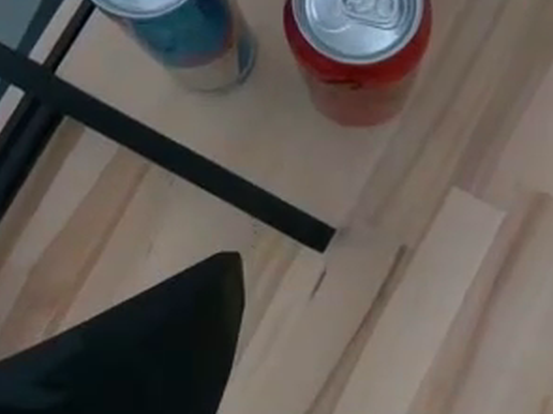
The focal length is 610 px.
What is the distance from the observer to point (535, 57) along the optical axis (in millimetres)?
396

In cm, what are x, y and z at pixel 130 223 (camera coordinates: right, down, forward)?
(-9.2, 1.1, 42.9)

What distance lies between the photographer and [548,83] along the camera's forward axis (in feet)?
1.29

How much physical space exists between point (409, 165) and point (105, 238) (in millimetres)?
206

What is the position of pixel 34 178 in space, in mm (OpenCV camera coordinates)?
(-154, -19, 439)

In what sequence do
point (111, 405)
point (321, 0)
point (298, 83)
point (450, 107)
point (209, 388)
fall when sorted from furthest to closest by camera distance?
1. point (450, 107)
2. point (298, 83)
3. point (321, 0)
4. point (209, 388)
5. point (111, 405)

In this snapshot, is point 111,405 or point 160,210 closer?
point 111,405

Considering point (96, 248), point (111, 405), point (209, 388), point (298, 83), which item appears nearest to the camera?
point (111, 405)

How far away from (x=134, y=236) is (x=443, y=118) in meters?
0.22

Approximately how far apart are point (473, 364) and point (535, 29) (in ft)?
0.78

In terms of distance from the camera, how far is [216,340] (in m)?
0.09

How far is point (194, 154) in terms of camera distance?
0.787 feet

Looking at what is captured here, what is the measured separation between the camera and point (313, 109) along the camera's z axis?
1.215 feet

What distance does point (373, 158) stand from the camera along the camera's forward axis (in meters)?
0.36

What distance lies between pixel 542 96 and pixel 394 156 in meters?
0.11

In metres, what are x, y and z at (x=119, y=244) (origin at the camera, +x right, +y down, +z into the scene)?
(-0.099, 0.024, 0.430)

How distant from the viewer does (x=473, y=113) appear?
40.0 centimetres

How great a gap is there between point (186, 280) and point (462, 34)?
367 millimetres

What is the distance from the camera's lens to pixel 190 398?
0.280 feet

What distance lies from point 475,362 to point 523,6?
250mm

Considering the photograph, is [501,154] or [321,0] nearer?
[321,0]

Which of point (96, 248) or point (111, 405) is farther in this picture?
point (96, 248)

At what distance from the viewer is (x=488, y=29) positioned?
1.318ft
